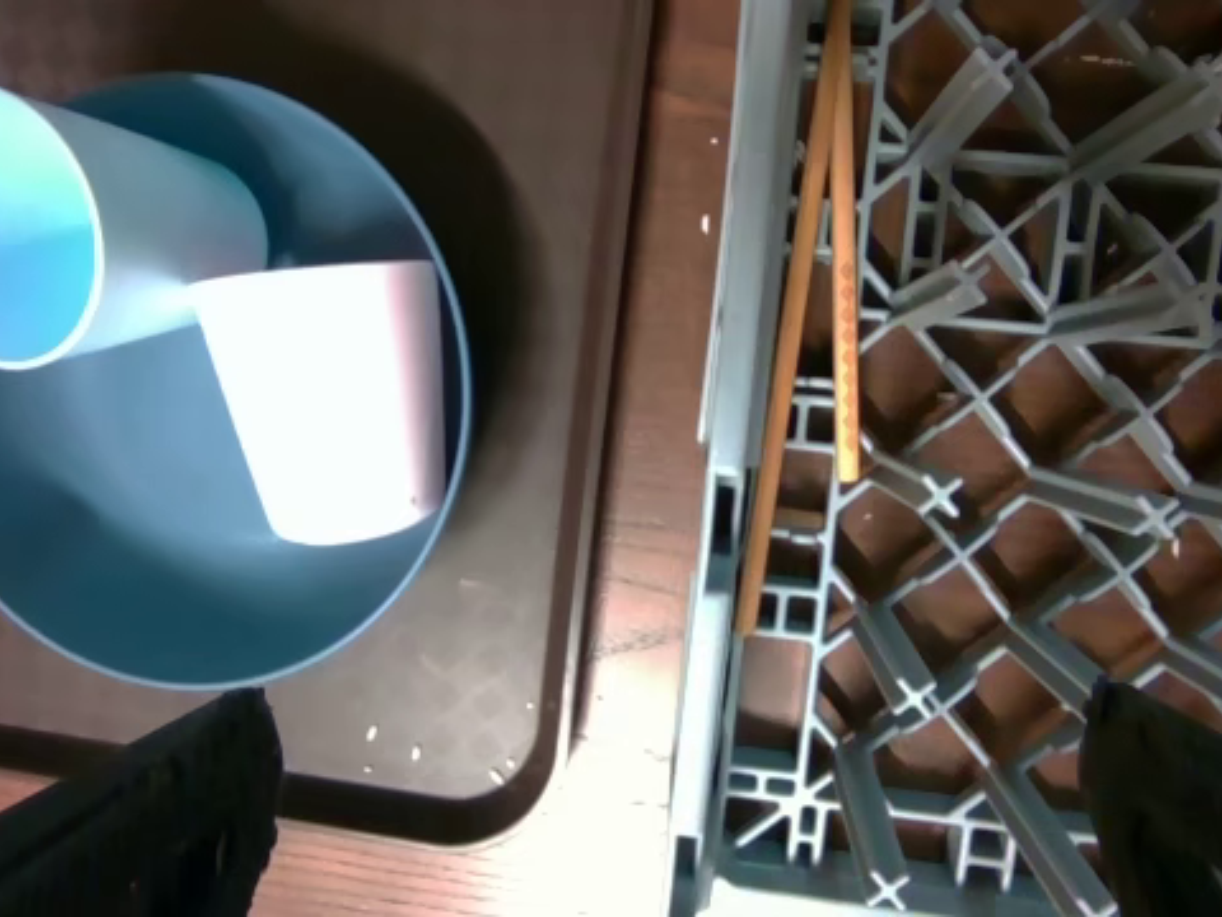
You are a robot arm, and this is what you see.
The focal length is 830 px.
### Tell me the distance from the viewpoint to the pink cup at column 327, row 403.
Approximately 24.5 centimeters.

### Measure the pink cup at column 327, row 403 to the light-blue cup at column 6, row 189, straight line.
Approximately 12.3 centimeters.

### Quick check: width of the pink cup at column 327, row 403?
Approximately 6.5 centimeters.

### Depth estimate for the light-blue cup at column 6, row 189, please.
Approximately 25.3 centimeters.

